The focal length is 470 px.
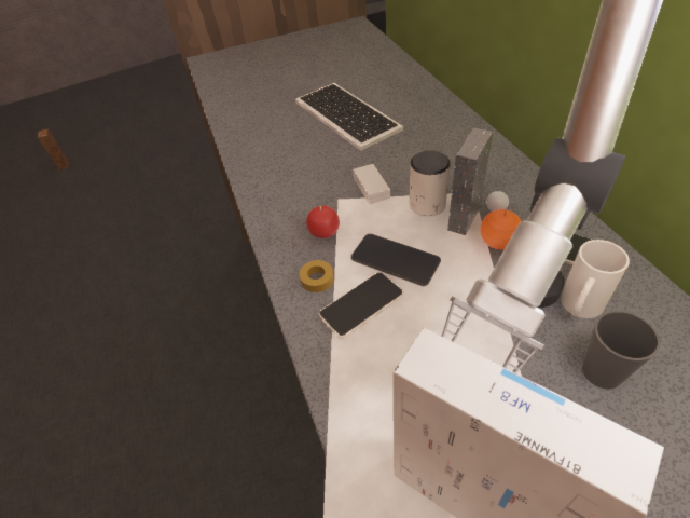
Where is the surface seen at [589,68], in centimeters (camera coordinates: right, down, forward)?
(23.7, -18.5, 45.4)

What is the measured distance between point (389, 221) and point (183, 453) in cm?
112.8

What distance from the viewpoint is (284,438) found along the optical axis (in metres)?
1.55

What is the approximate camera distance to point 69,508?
4.778 feet

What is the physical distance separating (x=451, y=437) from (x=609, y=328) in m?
0.36

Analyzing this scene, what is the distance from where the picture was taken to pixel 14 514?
145.9 centimetres

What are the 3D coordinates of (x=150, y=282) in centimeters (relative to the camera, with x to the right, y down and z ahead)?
(-86.3, 10.3, 207.3)

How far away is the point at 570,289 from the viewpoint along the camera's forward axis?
0.73 metres

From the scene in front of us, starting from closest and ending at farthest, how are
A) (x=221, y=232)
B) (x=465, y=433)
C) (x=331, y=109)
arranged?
(x=465, y=433), (x=331, y=109), (x=221, y=232)

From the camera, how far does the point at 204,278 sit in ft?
6.76

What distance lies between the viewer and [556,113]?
1.05m

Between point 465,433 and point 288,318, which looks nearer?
point 465,433

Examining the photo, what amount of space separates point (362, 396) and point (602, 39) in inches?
20.66

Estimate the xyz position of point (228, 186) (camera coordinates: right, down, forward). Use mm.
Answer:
(-484, -301, 1934)

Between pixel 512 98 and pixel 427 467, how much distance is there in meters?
0.97

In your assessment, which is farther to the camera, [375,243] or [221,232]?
[221,232]

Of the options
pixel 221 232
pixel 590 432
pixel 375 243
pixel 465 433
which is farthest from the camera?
pixel 221 232

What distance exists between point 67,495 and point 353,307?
1.31 m

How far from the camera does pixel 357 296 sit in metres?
0.80

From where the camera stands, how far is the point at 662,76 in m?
0.79

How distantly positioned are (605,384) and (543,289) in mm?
271

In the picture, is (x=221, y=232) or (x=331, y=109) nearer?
(x=331, y=109)

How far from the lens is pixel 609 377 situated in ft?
2.09
